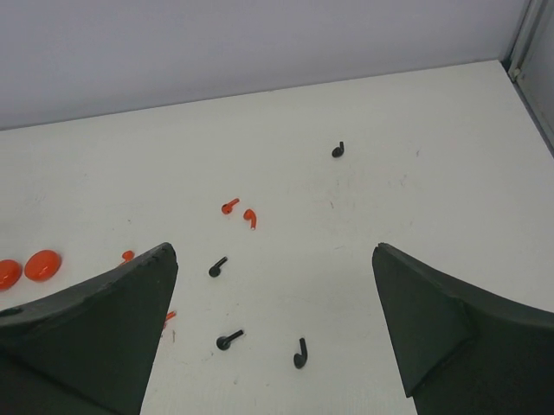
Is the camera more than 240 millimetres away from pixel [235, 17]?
Yep.
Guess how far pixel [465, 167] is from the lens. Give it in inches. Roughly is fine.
~18 inches.
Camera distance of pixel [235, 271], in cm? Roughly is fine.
~44 centimetres.
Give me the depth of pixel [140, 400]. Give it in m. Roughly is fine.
~0.11 metres.
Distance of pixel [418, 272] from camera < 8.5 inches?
Yep.
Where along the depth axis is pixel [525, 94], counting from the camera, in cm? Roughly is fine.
~53 centimetres.
